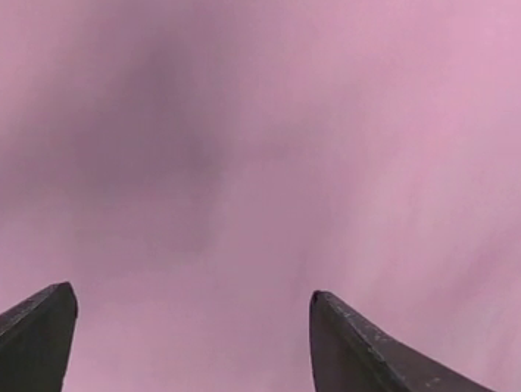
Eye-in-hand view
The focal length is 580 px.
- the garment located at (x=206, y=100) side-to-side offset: right: 3 mm
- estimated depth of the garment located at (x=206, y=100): 196 mm
